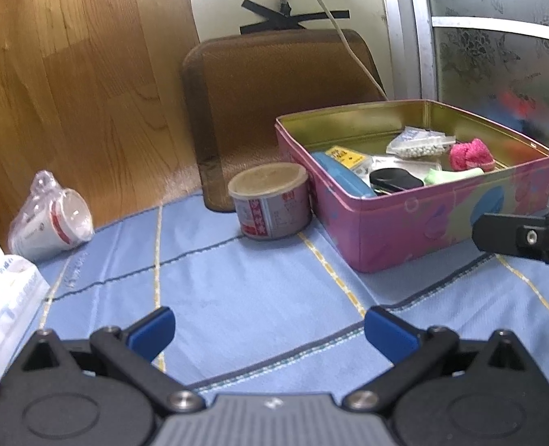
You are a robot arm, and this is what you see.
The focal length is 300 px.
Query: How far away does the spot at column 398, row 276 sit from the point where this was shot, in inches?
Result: 9.4 in
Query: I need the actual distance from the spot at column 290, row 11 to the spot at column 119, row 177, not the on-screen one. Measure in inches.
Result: 17.4 in
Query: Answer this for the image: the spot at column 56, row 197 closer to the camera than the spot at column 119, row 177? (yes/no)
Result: Yes
